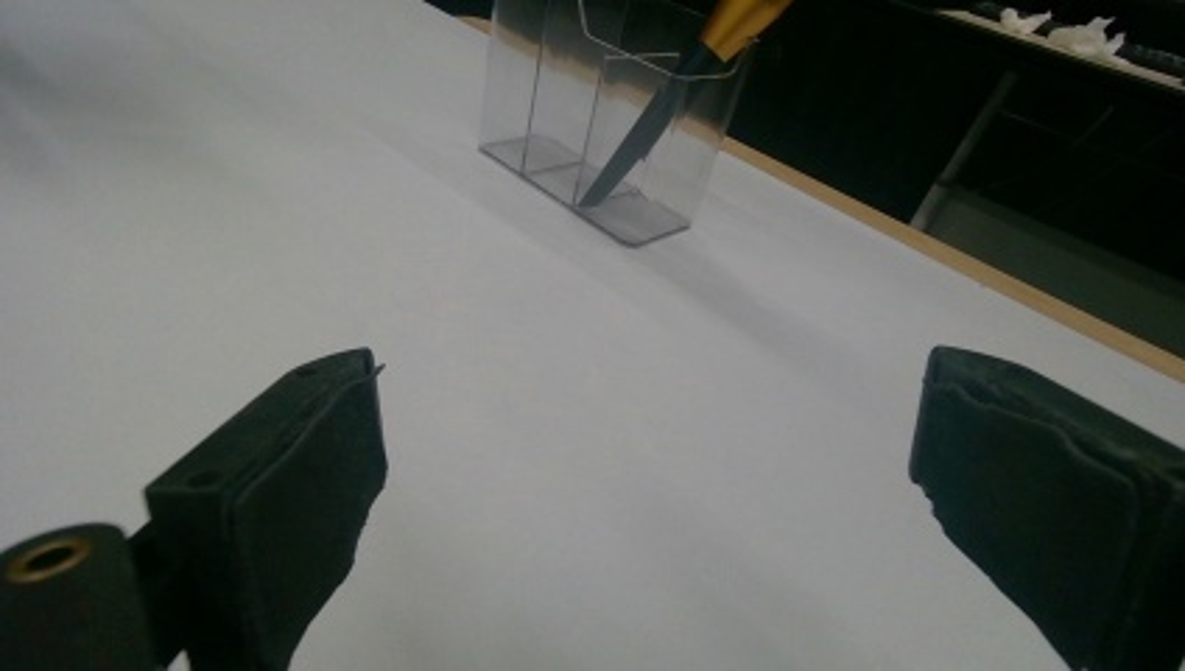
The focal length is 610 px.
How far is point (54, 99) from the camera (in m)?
0.295
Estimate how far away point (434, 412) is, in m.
0.197
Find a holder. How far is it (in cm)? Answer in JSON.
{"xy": [582, 60], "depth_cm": 28.8}
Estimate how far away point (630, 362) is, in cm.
24.1
